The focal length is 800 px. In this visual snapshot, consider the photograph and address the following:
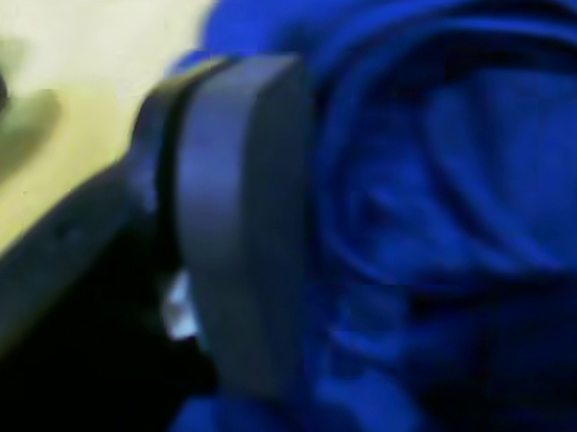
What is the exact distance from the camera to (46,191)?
8.92 inches

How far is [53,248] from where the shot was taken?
0.285ft

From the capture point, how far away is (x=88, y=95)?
21.8 centimetres

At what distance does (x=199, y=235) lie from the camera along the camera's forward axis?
0.295ft

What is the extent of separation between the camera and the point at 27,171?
0.752 feet

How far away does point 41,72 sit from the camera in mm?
224

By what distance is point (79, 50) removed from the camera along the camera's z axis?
21.8 centimetres

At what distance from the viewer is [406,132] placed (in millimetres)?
148

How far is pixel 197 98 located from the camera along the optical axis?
0.095 m
